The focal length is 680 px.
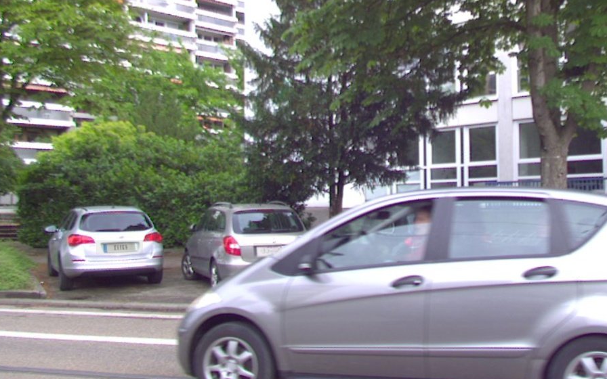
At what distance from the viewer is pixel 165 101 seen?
4472 centimetres

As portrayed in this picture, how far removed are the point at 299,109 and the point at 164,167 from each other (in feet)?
28.2

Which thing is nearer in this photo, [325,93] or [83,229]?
[83,229]

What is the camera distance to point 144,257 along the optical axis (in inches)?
501

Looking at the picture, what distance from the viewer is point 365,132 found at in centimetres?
1586

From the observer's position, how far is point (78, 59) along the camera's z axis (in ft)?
54.8

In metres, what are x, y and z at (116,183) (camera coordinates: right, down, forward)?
(-5.19, -0.18, 19.99)

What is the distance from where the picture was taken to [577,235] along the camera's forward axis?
4.16m

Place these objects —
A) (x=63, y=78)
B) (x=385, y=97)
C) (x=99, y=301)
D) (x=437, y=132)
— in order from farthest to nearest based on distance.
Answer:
(x=437, y=132) > (x=63, y=78) > (x=385, y=97) > (x=99, y=301)

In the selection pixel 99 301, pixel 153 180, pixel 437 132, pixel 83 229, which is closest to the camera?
pixel 99 301

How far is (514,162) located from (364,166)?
763cm

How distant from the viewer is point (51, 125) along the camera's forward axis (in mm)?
50459

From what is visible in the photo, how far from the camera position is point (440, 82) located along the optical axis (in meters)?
14.7

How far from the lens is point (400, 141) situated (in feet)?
55.6

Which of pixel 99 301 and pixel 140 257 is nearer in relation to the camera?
pixel 99 301

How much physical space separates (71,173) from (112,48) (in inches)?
223

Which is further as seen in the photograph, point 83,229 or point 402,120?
point 402,120

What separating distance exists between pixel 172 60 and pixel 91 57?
130ft

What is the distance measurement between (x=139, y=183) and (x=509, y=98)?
12.3 metres

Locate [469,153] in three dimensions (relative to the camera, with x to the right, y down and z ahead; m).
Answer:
(6.02, -1.25, 23.92)

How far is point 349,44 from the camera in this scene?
11.1 m

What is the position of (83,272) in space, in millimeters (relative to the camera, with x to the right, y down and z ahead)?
(-3713, 1383, 12241)

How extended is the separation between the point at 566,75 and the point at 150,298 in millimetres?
7988
